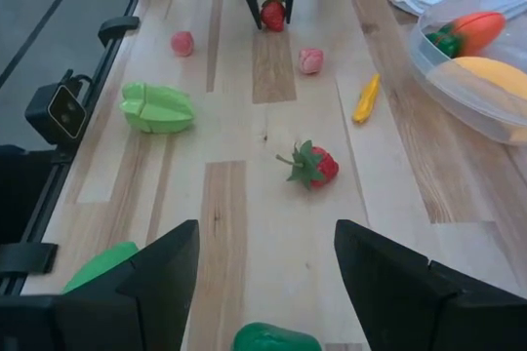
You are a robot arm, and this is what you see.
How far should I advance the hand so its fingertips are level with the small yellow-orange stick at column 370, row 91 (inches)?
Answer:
About 8.8 inches along the axis.
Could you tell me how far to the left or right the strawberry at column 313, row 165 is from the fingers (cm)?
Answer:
Estimate: 4.8 centimeters right.
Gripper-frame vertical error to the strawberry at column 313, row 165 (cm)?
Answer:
You'd move 2.0 centimeters down.
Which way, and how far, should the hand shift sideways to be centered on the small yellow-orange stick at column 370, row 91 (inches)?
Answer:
Looks like 4.7 inches right.
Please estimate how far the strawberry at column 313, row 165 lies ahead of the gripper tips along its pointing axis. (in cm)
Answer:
Estimated 13.8 centimeters.
